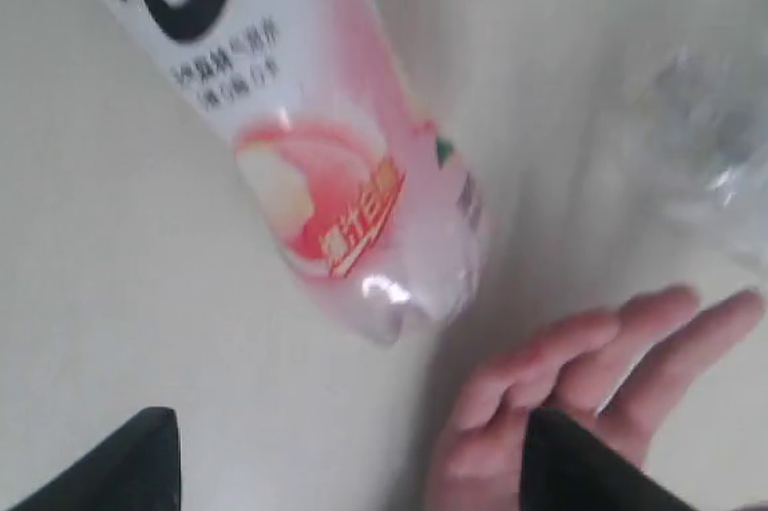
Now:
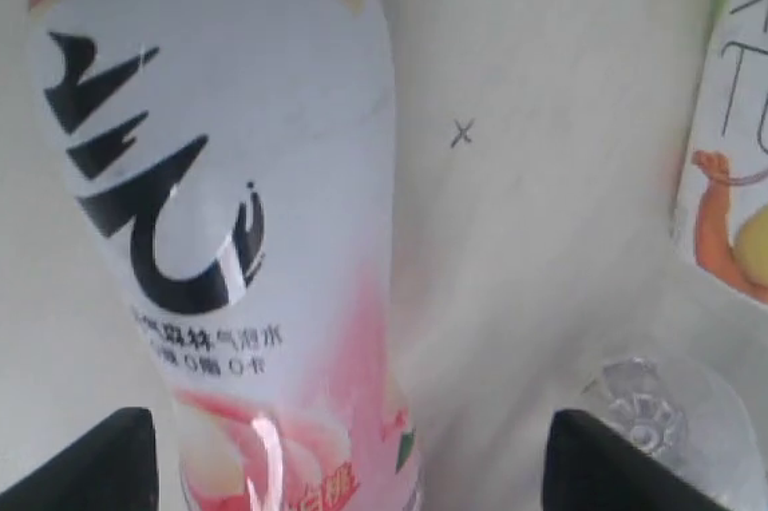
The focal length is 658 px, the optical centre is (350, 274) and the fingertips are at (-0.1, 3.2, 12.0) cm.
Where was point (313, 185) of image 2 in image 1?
out of view
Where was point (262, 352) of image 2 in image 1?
[270, 49]
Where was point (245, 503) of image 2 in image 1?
[319, 219]
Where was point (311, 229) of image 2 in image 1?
out of view
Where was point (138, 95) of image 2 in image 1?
out of view
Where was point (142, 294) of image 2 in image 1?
[167, 35]
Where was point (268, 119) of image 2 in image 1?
out of view
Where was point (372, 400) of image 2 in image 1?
[391, 99]
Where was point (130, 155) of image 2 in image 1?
out of view
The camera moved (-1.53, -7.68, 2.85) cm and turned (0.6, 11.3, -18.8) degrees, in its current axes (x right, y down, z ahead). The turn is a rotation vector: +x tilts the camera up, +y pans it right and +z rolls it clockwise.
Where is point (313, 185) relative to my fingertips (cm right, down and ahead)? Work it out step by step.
Same point in image 1: out of view, so can't triangulate
Depth by eye ≈ 11.6 cm
Right of the camera = (x − centre x) × depth ÷ focal length = (313 − 350) × 11.6 ÷ 658 = -0.7 cm
Down from the camera = (y − centre y) × depth ÷ focal length = (185 − 274) × 11.6 ÷ 658 = -1.6 cm
Offset = (right, down, depth) − fingertips = (-0.7, -1.6, 11.6) − (-0.1, 3.2, 12.0) = (-0.6, -4.8, -0.4) cm
If I closed now, would that point be between the fingertips? no
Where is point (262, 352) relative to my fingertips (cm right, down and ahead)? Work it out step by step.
Same point in image 1: (270, 49)
Lens distortion: small
Without the rotation = (270, 49) rotated by (-0.6, -11.3, 18.8) degrees = (216, 14)
Shift in y = 14 − 352 = -338 px
Pixels from centre = 14 − 274 = -260 px
Depth = (focal length × move down − pixels from centre × move ahead) ÷ shift = (658 × (-7.68) − (-260) × 2.85) ÷ (-338) = (-5053.44 − (-741)) ÷ (-338) = -4312.44 ÷ (-338) = 12.8 cm
Right of the camera = (x − centre x) × depth ÷ focal length = (262 − 350) × 12.8 ÷ 658 = -1.7 cm
Down from the camera = (y − centre y) × depth ÷ focal length = (352 − 274) × 12.8 ÷ 658 = 1.5 cm
Offset = (right, down, depth) − fingertips = (-1.7, 1.5, 12.8) − (-0.1, 3.2, 12.0) = (-1.6, -1.7, 0.8) cm
If I closed now, would that point be between the fingertips? maybe
